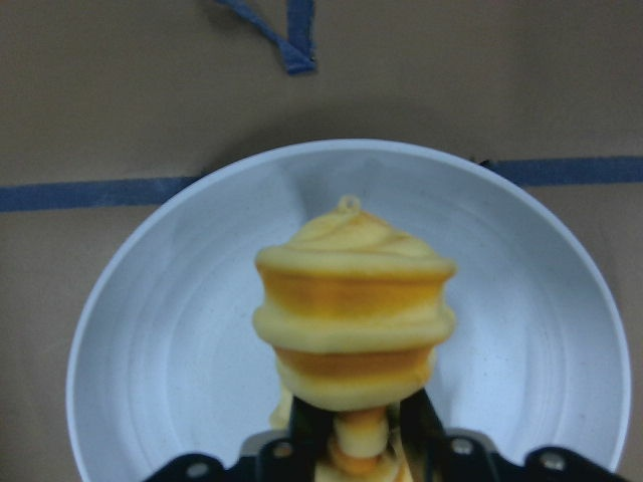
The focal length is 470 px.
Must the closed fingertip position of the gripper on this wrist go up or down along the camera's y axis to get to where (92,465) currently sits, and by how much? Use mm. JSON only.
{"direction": "down", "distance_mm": 25}

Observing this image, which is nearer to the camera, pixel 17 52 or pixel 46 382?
pixel 17 52

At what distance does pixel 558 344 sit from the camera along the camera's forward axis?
6.98 inches

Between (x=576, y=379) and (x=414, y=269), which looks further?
(x=576, y=379)

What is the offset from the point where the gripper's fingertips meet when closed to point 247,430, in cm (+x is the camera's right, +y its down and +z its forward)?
(-4.3, 2.1, 3.5)

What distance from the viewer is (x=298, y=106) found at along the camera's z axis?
0.169m

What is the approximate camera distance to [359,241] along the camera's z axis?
0.132 meters

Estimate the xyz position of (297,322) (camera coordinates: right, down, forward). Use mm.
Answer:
(-7, 21, 122)

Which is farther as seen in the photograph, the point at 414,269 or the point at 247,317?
the point at 247,317

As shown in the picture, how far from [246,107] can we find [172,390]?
0.114m

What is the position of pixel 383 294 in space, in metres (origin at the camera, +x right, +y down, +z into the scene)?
(0.016, 0.014, 0.122)

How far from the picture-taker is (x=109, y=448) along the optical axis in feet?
0.576

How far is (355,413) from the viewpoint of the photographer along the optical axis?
0.128m

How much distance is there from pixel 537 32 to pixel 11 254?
213 mm

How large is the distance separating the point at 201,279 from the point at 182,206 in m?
0.037

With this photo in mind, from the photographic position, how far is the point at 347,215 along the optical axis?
0.142 meters

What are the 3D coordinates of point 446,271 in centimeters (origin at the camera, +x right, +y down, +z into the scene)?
(3.5, 0.9, 13.1)

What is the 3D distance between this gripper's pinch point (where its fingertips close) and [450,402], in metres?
0.052

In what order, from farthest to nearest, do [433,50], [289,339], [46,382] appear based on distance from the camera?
[46,382]
[433,50]
[289,339]

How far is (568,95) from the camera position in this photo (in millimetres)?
168

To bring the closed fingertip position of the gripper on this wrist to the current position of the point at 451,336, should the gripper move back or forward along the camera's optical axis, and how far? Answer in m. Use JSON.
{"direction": "forward", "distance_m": 0.025}

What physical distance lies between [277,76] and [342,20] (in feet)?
0.096

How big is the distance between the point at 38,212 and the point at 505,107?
0.179 meters

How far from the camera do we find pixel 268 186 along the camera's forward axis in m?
0.156

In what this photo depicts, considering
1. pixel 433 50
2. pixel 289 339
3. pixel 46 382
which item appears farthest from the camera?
pixel 46 382

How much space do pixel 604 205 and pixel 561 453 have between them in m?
0.108

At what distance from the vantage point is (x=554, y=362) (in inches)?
7.09
